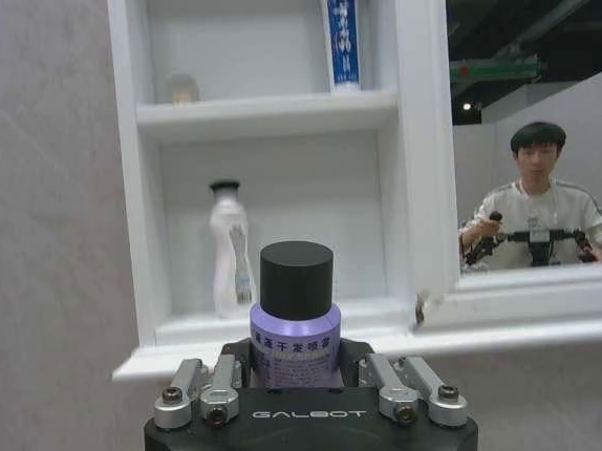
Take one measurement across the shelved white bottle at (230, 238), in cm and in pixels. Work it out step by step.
True span ≈ 13.4 cm
Edges: (227, 180), (234, 308)
Apparent span = √((234 - 227)² + (308 - 180)²) = 128 px
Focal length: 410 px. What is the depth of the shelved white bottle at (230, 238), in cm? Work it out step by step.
Depth = focal length × true span / apparent span = 410 × 13.4 / 128 = 42.9 cm
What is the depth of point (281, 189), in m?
0.50
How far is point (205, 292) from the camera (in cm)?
50.2
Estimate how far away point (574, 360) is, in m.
0.51
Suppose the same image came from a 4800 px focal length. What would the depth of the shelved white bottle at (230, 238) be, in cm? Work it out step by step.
Depth = focal length × true span / apparent span = 4800 × 13.4 / 128 = 502.5 cm
